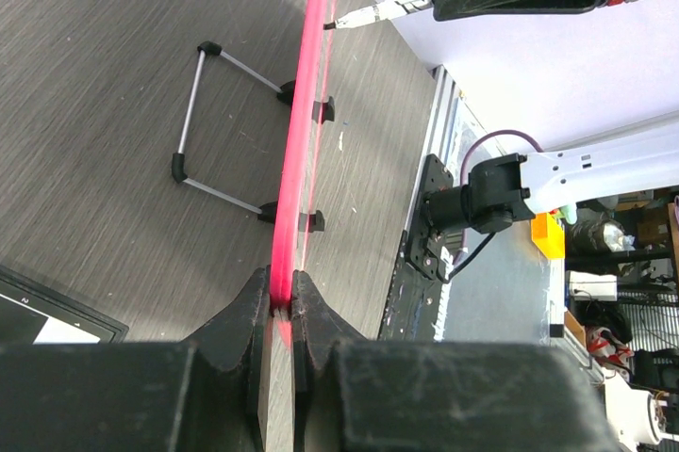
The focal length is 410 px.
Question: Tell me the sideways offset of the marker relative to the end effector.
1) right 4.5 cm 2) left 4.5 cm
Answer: 1

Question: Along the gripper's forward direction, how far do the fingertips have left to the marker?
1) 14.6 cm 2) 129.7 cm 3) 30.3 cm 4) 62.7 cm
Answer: 1

